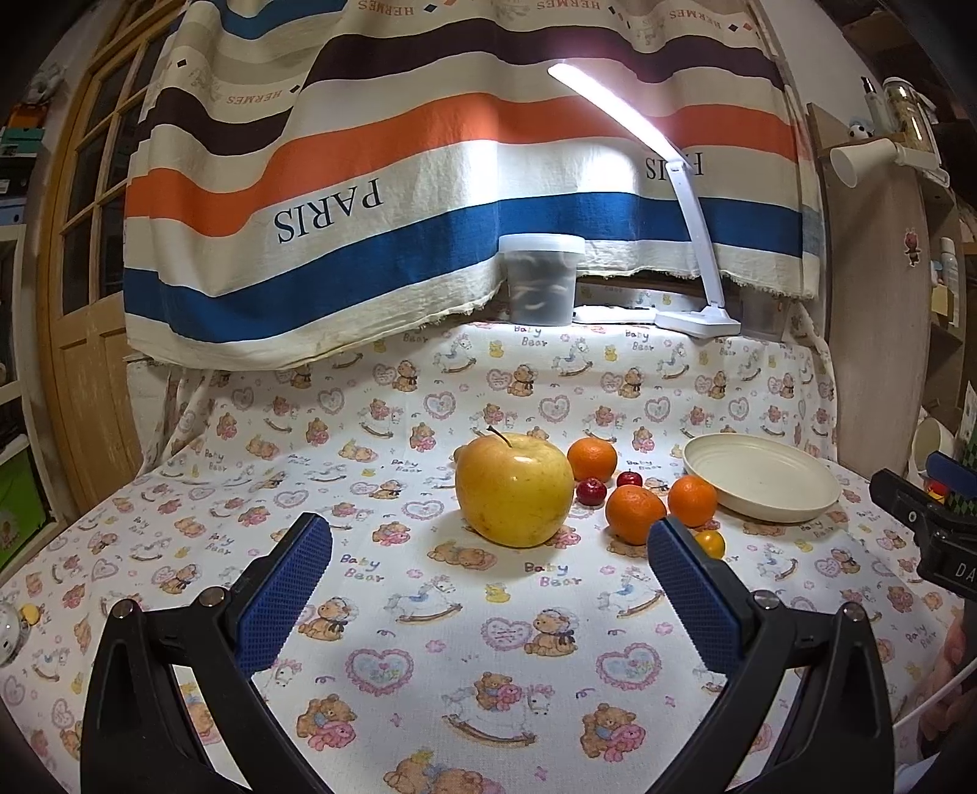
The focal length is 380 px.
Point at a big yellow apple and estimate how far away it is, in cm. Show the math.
Pixel: (513, 484)
Endpoints: (455, 482), (572, 498)
Span in pixels = √((572 - 455)² + (498 - 482)²) = 118 px
Real span ≈ 8.3 cm
Depth = focal length · real span / span in pixels = 380 · 8.3 / 118 = 26.7 cm
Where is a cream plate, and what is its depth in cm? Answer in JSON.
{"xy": [761, 478], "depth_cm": 32.5}
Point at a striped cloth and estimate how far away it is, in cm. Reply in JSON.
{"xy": [330, 167], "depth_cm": 31.3}
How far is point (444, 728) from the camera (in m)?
0.123
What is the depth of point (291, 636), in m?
0.165
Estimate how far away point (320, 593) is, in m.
0.205
